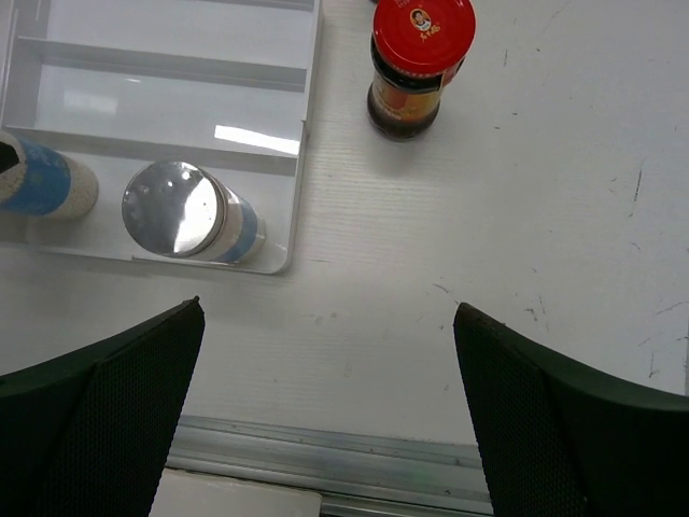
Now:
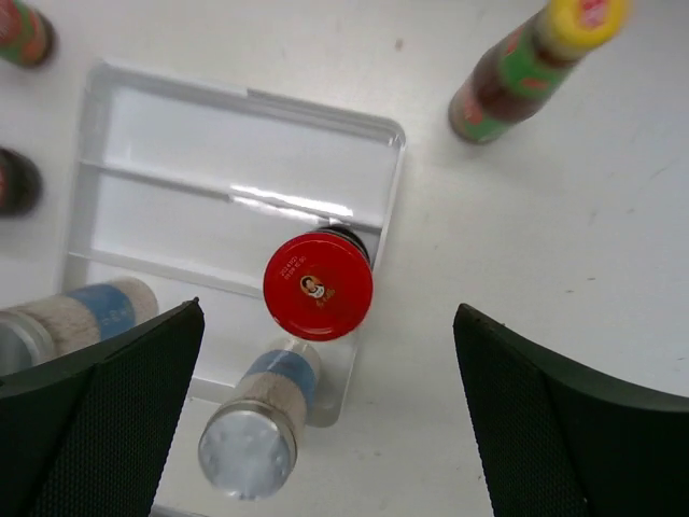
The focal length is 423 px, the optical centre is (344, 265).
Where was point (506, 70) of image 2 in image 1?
out of view
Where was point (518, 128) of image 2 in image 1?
out of view
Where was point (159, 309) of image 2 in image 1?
[104, 191]
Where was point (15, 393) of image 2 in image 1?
on the gripper
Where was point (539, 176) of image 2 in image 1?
hidden
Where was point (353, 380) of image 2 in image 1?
[303, 240]
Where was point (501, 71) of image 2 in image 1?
out of view
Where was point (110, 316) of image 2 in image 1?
[45, 158]
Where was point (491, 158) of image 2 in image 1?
hidden
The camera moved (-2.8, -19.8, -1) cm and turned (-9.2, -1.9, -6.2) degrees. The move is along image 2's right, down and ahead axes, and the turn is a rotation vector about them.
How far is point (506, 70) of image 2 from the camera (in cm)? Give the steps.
Match in image 1: out of view, so can't triangulate
Depth by eye ~ 24.0 cm
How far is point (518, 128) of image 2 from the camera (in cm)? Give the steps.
Match in image 1: out of view, so can't triangulate
Depth by eye ~ 36.8 cm
